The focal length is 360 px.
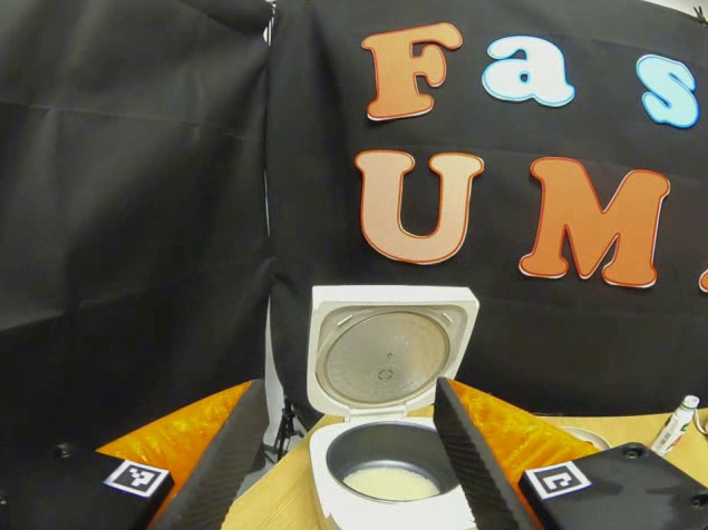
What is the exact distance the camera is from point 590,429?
619 mm

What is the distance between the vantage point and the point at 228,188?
0.861 meters

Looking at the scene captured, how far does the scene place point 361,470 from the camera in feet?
1.670

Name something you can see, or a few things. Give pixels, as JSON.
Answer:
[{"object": "white rice cooker", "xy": [389, 521]}]

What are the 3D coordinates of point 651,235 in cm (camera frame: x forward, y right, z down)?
(62.3, 70.3, -6.3)

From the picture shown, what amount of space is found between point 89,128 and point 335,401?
688 millimetres

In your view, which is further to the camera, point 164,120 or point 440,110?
point 440,110

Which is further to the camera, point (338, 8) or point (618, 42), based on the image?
point (338, 8)

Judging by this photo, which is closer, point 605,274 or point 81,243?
point 81,243

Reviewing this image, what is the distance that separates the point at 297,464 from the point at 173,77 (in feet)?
3.126

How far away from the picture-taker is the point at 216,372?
2.838ft

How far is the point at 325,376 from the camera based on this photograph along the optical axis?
0.484m

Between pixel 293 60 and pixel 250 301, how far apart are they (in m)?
0.840

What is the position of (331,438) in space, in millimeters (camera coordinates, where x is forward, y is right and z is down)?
(478, -33, 297)

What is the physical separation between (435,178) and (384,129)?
0.201m

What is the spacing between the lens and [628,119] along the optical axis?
1.976 ft

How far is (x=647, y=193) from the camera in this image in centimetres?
61.0

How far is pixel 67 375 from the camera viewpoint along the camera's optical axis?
0.472m
